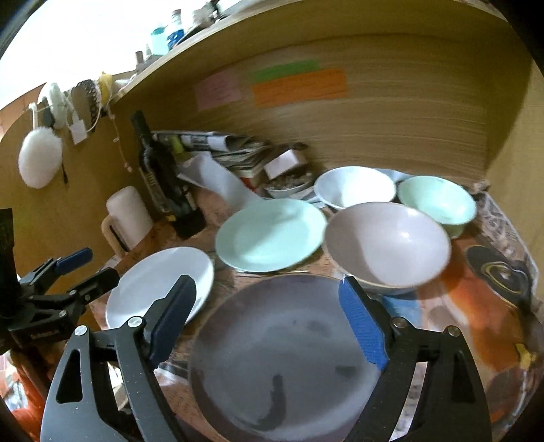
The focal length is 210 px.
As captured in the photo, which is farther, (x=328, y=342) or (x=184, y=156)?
(x=184, y=156)

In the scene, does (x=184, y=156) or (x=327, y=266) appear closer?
(x=327, y=266)

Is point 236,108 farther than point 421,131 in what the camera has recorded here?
Yes

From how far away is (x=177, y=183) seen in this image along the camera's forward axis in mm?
384

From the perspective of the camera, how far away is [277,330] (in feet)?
0.673

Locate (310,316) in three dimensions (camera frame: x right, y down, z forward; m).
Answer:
(0.047, 0.099, 0.209)

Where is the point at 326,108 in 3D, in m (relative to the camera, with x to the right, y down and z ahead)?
(0.123, -0.239, 0.370)

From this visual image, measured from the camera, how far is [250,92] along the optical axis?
16.19 inches

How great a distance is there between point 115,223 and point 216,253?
23.9 cm

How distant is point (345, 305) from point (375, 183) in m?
0.331

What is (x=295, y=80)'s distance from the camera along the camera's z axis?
35.6 cm

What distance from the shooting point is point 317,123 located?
1.313ft

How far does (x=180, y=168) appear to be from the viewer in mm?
390

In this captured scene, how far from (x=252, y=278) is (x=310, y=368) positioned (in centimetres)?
15.0

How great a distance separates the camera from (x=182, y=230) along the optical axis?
1.382ft

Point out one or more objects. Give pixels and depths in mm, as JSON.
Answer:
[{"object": "white bowl", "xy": [353, 187], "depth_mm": 389}, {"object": "mint plate", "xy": [269, 233], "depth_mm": 362}, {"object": "white plate", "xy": [160, 285], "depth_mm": 304}, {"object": "mint bowl", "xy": [437, 200], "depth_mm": 290}, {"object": "mauve bowl", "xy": [388, 245], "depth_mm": 258}, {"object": "mauve plate", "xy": [289, 354], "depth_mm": 179}]

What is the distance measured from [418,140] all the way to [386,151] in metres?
0.079

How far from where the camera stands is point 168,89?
1.428 feet
